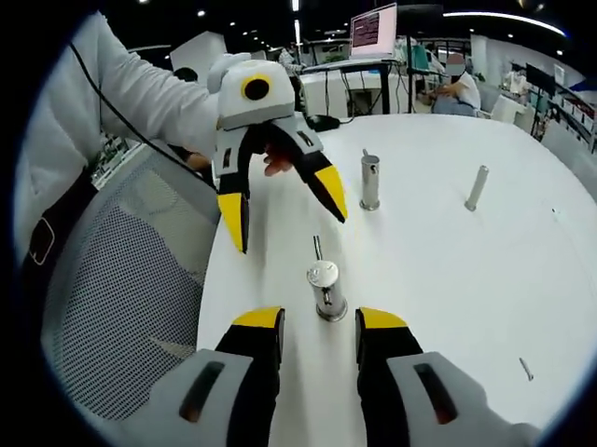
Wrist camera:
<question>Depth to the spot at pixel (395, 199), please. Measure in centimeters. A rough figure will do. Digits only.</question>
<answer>23</answer>
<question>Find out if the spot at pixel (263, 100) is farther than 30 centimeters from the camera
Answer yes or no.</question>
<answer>no</answer>
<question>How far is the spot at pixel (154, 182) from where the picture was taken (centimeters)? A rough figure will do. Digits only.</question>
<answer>21</answer>
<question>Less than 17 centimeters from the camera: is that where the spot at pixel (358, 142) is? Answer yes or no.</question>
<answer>no</answer>
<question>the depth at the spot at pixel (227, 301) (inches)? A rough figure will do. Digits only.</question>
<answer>7</answer>
